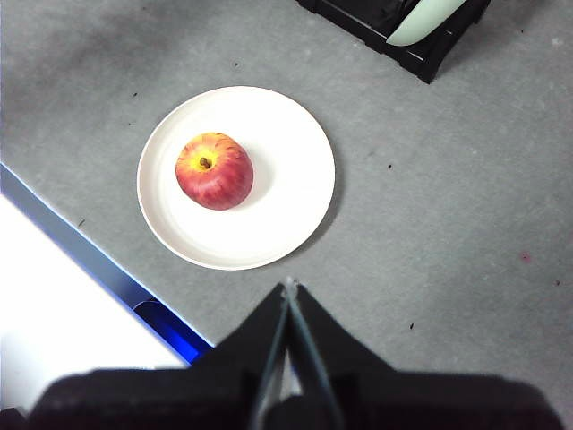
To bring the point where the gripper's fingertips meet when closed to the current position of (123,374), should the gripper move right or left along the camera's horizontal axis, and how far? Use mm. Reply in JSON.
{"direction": "left", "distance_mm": 24}

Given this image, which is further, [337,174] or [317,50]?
[317,50]

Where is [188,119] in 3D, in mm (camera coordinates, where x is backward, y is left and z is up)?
(-442, 115, 103)

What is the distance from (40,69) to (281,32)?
0.956 feet

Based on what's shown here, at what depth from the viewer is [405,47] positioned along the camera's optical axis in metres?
0.441

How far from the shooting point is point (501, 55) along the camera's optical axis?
0.472 metres

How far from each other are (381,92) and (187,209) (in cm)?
25.4

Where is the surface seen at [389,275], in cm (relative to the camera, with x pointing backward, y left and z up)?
(-39.9, -9.4, -6.1)

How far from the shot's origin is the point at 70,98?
47.0cm

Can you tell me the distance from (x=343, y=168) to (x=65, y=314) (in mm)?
315

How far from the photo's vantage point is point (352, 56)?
479mm

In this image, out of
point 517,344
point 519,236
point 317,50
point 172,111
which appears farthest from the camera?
point 317,50

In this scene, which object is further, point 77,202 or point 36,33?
point 36,33

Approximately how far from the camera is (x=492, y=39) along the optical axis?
479 mm

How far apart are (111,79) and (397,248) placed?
0.379 m

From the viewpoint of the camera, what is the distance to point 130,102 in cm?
46.8

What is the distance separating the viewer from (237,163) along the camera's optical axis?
37.6cm

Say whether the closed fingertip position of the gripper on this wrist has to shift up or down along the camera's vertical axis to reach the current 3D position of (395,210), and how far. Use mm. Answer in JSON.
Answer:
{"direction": "up", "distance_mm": 30}

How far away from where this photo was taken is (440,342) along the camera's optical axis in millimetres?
379

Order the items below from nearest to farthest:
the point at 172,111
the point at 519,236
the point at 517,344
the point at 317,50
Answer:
the point at 517,344
the point at 519,236
the point at 172,111
the point at 317,50

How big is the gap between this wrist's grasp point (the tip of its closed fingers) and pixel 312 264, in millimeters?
275

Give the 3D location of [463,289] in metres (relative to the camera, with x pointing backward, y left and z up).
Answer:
(-0.393, -0.164, -0.074)

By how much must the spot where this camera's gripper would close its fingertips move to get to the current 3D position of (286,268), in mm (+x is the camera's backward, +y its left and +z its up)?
(-272, 8, -29)

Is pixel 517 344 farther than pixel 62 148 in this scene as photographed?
No

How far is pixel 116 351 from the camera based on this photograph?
0.384m

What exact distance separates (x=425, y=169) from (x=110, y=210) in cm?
33.7

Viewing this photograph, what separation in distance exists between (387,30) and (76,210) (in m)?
0.389
